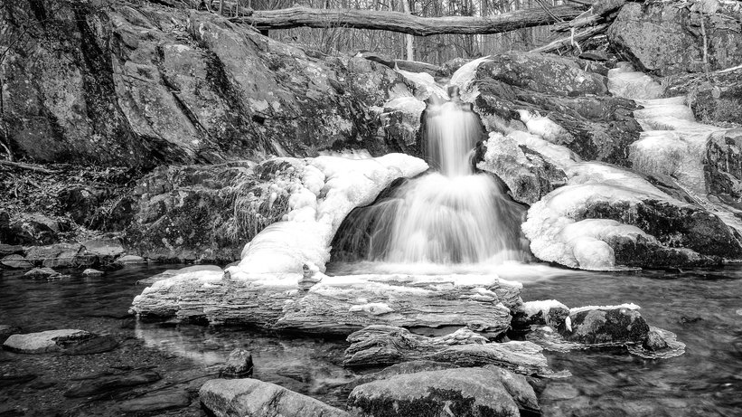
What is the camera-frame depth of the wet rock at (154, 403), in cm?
258.4
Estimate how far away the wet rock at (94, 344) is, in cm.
341.3
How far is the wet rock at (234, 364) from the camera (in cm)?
303.3
